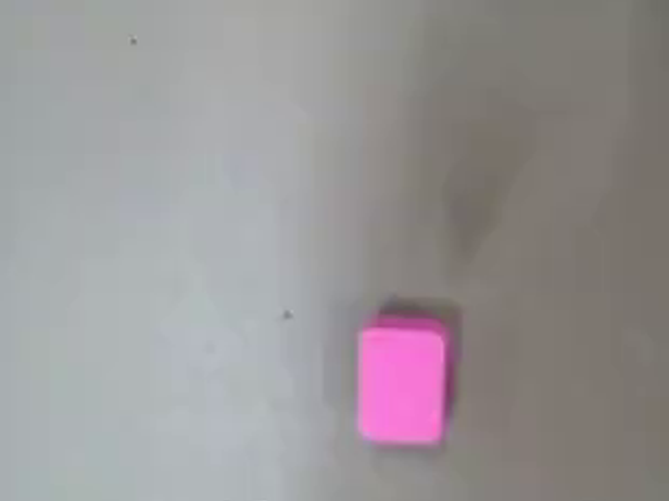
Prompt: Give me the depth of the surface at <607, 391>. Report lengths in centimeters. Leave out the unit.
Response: 22.6

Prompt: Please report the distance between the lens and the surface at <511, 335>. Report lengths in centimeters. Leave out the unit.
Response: 22.9

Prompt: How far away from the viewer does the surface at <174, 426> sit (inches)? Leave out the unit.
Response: 10.1

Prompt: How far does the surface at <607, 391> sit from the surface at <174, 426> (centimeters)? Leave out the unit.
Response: 12.6

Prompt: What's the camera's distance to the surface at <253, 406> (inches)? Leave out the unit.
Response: 9.9

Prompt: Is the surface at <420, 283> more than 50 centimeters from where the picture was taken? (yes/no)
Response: No.

